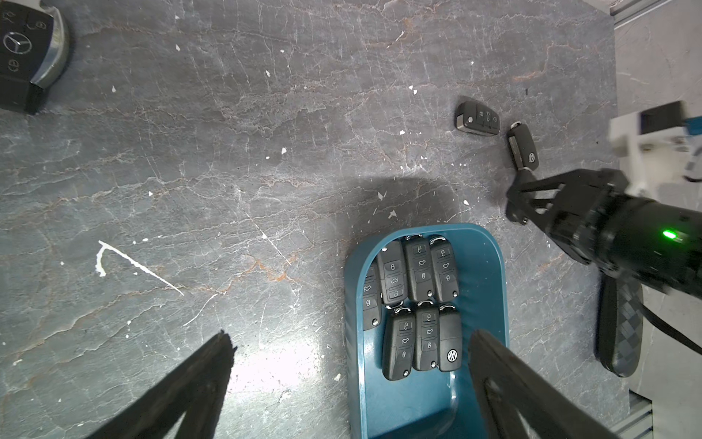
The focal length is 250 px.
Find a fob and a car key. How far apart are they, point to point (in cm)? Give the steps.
Fob: at (398, 340), depth ≈ 25.4 cm
Car key: at (425, 361), depth ≈ 26.7 cm
Difference across the image ≈ 4.2 cm
Depth difference = 26.7 - 25.4 = 1.3 cm
Total distance = √(difference across the image² + depth difference²) = √(4.2² + 1.3²) = 4.4 cm
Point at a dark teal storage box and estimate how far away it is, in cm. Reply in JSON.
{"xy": [427, 404], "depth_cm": 28.6}
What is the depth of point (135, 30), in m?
0.197
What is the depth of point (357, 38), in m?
0.268
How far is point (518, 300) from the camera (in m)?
0.352
